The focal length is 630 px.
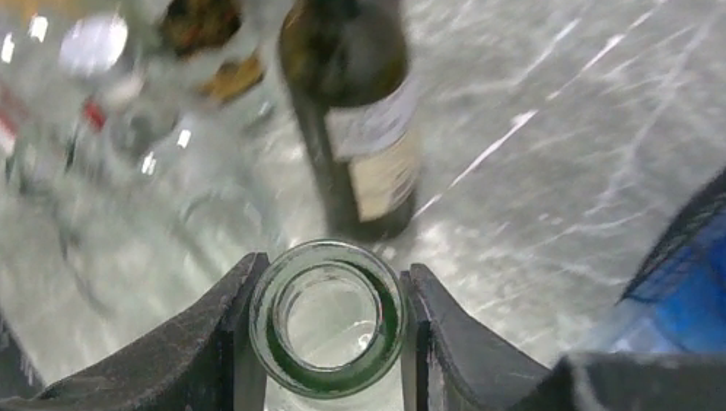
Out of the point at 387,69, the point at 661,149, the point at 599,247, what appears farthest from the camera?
the point at 661,149

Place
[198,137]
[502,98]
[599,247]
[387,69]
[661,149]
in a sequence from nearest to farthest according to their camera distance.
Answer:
[387,69] < [198,137] < [599,247] < [661,149] < [502,98]

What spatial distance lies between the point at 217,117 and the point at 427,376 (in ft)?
1.08

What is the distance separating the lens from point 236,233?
50.1 cm

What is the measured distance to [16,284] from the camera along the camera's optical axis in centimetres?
50.5

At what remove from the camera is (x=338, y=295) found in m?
0.13

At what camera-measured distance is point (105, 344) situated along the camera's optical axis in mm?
474

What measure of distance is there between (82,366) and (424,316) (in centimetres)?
43.3

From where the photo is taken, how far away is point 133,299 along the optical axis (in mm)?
487

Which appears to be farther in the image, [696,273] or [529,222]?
[529,222]

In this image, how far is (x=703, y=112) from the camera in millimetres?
517

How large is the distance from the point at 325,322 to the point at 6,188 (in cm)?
52.1

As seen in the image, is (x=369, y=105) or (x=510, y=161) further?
(x=510, y=161)

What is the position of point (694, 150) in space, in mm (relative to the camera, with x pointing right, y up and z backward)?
(265, 44, -502)

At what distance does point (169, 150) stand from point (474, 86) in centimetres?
29.1

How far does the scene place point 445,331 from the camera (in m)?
0.10

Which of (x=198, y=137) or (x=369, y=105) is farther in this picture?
(x=198, y=137)

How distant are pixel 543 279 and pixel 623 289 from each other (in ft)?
0.19

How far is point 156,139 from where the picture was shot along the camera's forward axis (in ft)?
1.15

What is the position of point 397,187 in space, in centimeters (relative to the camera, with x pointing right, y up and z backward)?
(2.3, 1.2, -42.1)

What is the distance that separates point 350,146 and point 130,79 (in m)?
0.12

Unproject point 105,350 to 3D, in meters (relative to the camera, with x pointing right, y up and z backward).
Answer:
(-0.192, -0.108, -0.472)

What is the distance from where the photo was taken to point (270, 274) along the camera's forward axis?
12.6cm
